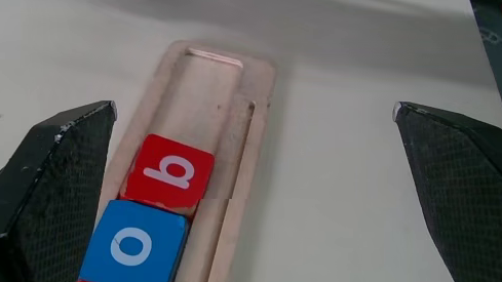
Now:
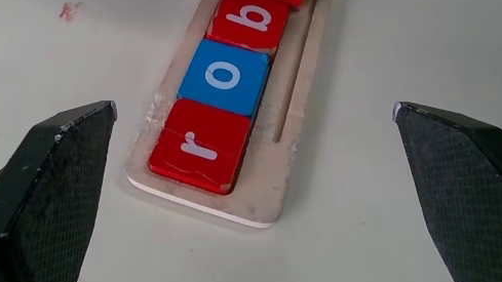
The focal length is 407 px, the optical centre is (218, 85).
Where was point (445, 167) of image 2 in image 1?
on the gripper
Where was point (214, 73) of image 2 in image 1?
[121, 243]
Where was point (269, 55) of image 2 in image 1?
[187, 216]
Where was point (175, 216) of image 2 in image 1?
out of view
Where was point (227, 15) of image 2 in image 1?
[143, 167]
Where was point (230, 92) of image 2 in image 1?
[138, 269]
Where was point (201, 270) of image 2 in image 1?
out of view
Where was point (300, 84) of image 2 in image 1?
[221, 252]
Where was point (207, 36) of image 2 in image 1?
[119, 194]
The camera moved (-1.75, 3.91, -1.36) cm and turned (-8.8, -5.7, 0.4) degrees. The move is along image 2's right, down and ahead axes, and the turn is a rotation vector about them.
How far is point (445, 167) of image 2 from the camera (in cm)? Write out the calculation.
Same point in image 1: it moves with the camera, so can't triangulate
Depth ≈ 7.9 cm
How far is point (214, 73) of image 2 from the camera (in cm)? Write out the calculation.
Same point in image 1: (121, 243)
Lens distortion: small
Without the rotation = (121, 243) rotated by (8.8, 5.7, -0.4) degrees = (167, 173)
Parallax in y = 173 − 73 = 100 px
Pixels from centre = 173 − 85 = 88 px
Depth = (focal length × move down − pixels from centre × move ahead) / parallax = (407 × 3.91 − 88 × (-1.36)) / 100 = (1591.37 − (-119.68)) / 100 = 1711.05 / 100 = 17.1 cm
